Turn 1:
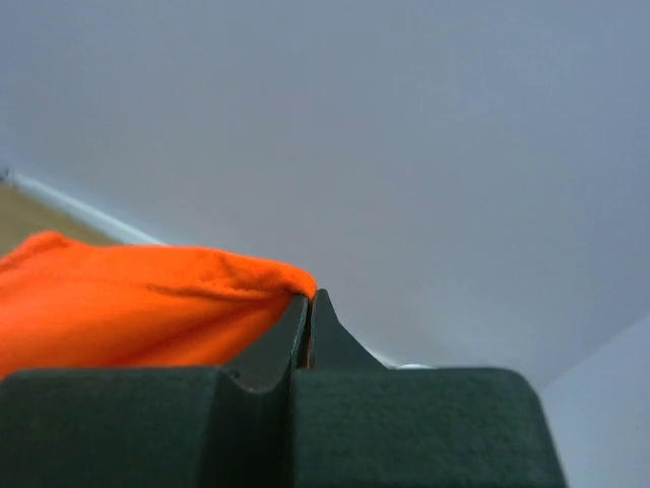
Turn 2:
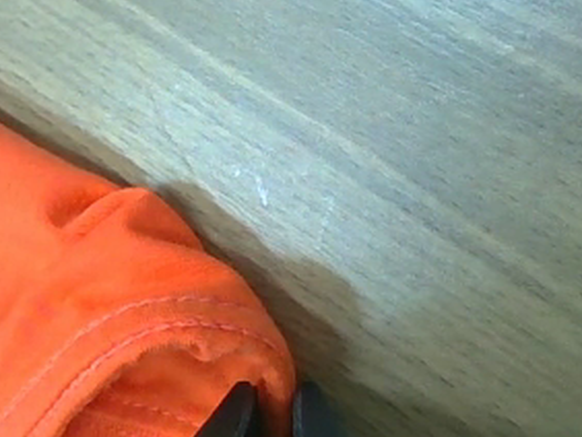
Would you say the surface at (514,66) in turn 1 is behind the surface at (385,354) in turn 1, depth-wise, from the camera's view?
No
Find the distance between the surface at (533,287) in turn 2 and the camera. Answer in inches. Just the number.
5.0
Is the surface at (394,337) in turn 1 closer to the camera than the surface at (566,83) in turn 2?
No
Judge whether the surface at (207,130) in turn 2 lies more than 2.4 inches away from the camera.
Yes
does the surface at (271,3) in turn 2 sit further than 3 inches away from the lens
Yes
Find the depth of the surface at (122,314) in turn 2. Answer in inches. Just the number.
5.4
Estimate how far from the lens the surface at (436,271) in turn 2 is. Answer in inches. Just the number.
5.3
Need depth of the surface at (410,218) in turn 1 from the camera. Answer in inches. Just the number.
23.0
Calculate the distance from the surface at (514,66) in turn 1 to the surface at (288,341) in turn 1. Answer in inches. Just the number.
17.4
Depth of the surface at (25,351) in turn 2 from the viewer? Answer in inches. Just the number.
5.8
